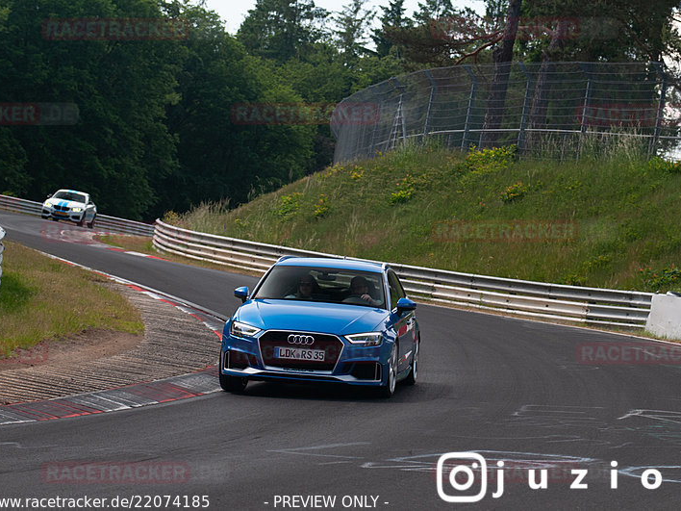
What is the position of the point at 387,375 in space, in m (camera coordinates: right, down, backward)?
(0.48, 1.24, -10.70)

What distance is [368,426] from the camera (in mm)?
9028

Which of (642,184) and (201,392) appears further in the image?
(642,184)

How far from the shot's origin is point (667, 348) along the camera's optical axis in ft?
59.7

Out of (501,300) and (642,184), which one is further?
(642,184)

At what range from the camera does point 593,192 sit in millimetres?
32332

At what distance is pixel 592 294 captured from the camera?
24.0 metres

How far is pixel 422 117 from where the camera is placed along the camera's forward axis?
3911cm

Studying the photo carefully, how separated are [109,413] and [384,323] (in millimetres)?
3183

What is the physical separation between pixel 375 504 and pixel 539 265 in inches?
940

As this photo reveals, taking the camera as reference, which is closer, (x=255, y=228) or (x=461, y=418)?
(x=461, y=418)

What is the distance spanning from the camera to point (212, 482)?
6.54 metres

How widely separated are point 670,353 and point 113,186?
58910 millimetres

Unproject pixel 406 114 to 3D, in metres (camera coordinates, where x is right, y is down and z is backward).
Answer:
(2.56, -5.46, -40.23)

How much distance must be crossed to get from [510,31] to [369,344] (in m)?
31.5

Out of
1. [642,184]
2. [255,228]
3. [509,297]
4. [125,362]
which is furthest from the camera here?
[255,228]

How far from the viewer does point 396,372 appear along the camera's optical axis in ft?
36.9

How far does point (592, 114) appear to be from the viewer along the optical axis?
33.5m

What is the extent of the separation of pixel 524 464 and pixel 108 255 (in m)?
23.7

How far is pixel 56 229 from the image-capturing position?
39041 millimetres

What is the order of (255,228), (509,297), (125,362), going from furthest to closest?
(255,228)
(509,297)
(125,362)

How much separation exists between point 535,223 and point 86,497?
26.9m

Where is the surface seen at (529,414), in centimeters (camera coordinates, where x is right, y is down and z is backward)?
(185, 155, -1013)
